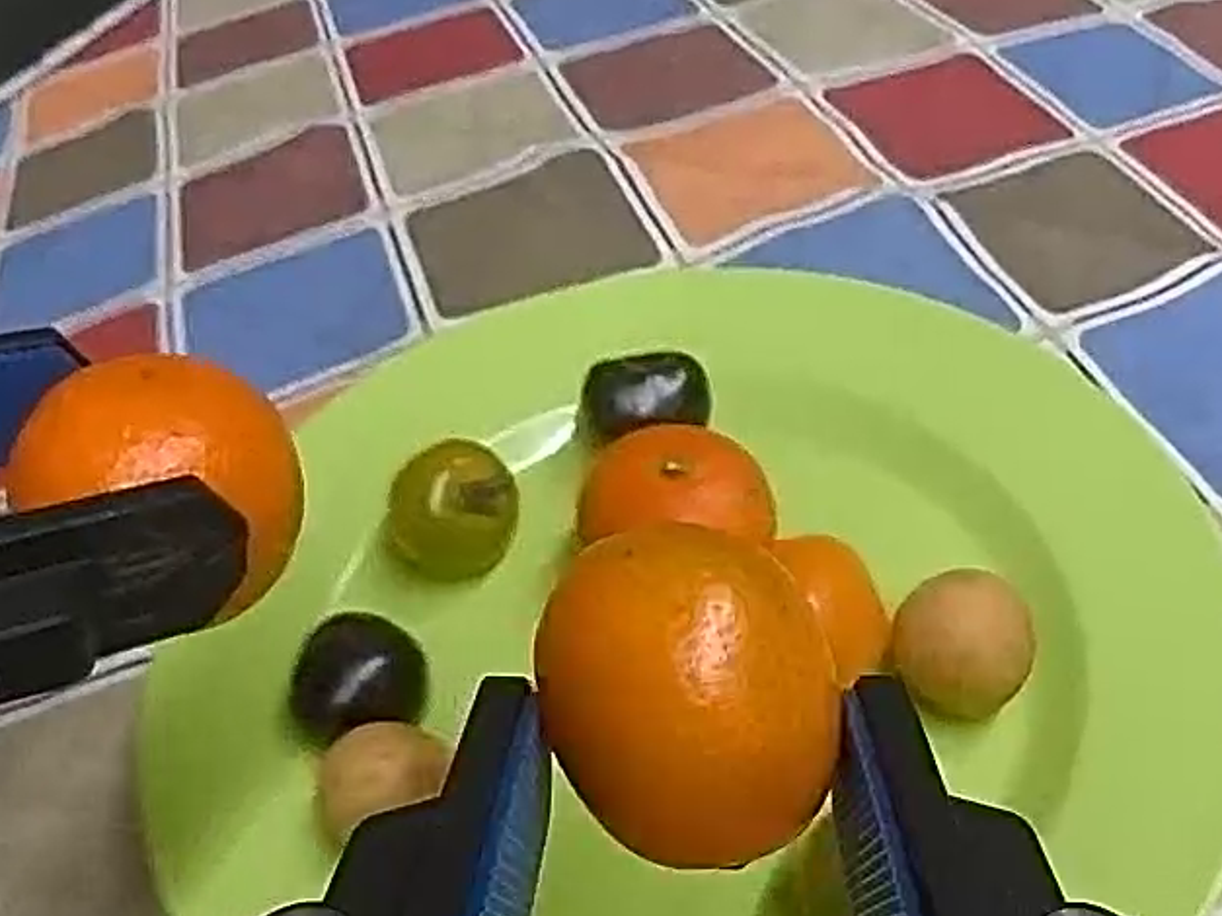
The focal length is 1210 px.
Measured against the orange located at 677,657, the tan round fruit located at 959,640 falls to the right in the image.
the tan round fruit located at 959,640 is the destination; in depth from the camera, the orange located at 677,657 goes farther
